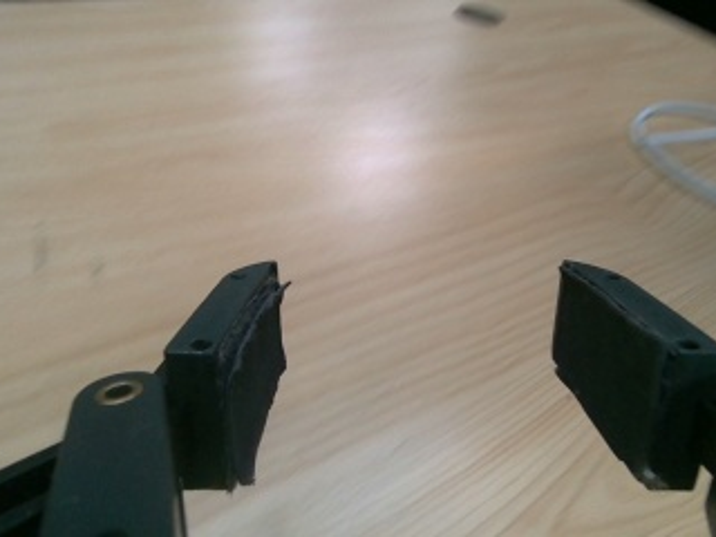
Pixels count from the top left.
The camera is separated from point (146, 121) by twenty-eight centimetres.
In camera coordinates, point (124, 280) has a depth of twenty centimetres.
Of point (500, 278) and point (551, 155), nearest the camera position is point (500, 278).
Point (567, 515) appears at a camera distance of sixteen centimetres.
